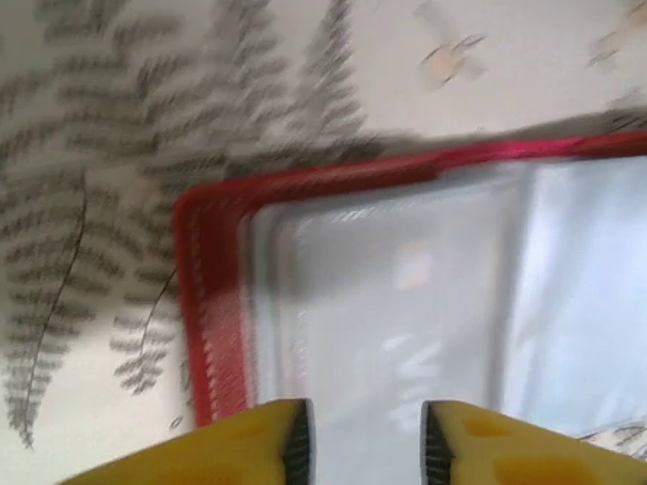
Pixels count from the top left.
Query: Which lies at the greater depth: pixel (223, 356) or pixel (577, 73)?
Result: The more distant is pixel (577, 73).
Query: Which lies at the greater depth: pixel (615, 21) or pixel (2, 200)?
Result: The more distant is pixel (615, 21).
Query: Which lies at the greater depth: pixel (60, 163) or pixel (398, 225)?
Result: The more distant is pixel (398, 225).
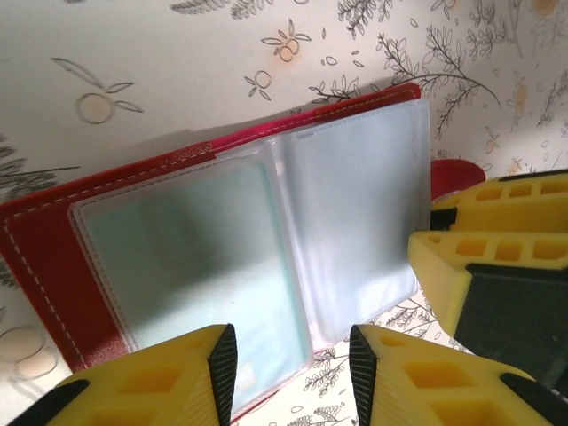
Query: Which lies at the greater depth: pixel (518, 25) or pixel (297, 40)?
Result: The more distant is pixel (518, 25).
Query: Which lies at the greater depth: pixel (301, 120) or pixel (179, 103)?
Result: The more distant is pixel (301, 120).
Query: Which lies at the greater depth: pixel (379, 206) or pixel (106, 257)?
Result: The more distant is pixel (379, 206).
